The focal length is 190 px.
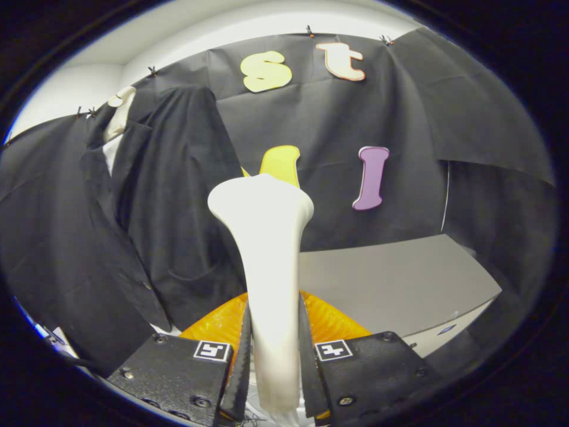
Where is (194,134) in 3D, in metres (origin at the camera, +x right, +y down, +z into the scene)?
(-0.134, -0.138, 0.249)

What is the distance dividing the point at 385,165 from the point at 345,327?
2.580 ft

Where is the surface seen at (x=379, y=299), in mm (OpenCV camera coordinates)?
(180, 180, 297)

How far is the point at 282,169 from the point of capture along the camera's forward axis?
26.17 inches

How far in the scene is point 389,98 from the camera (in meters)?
0.571

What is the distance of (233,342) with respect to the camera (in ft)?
0.232

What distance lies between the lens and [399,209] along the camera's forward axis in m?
0.751

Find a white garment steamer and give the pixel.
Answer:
(267, 249)

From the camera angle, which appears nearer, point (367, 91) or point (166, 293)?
point (166, 293)

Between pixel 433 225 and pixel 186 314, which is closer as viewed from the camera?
pixel 186 314

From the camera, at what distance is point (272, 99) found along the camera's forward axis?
1.973 feet

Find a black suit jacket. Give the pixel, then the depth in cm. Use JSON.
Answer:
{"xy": [148, 226], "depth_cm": 27.6}

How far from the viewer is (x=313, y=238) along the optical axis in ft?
2.577

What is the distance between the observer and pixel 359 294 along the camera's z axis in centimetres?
32.2

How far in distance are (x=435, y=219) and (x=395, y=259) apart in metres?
0.525

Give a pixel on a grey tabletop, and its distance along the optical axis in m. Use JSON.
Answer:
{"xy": [397, 279], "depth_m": 0.338}

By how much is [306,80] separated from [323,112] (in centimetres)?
17.3

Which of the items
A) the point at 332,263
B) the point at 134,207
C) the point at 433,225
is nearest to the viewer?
the point at 134,207

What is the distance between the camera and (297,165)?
0.673m

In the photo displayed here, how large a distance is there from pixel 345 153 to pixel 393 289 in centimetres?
55.5
